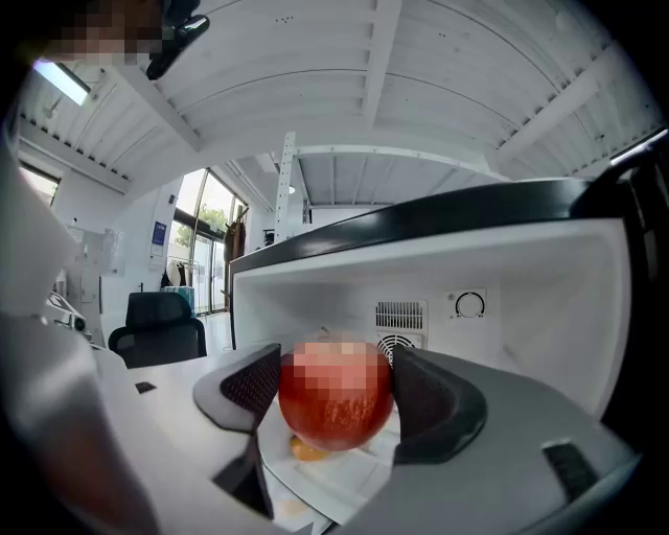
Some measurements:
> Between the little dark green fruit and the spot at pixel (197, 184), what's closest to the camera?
not found
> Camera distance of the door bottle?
door bottle not visible
> Find a red apple and give the pixel.
(336, 409)
